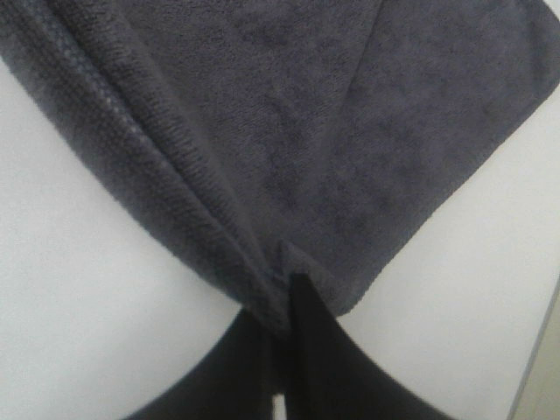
<question>Checking: how far is the towel at (x=289, y=115) from point (x=316, y=360)? Reply in plain English.</question>
<answer>Best guess: 11 centimeters.</answer>
<question>How much distance separates the camera from the towel at (x=289, y=115)? Reply in plain English.</question>
<answer>The camera is 17 centimeters from the towel at (x=289, y=115).</answer>
<question>How far away from the viewer does point (x=526, y=300) sit? Reply in plain English.</question>
<answer>Estimated at 20 centimeters.</answer>
<question>camera to point (x=426, y=249) distance pls
Reply in plain English.</question>
<answer>The camera is 19 centimeters from point (x=426, y=249).</answer>
<question>So how far away from us is point (x=101, y=205) in this picture? Reply in plain English.</question>
<answer>It's about 14 centimeters away.</answer>
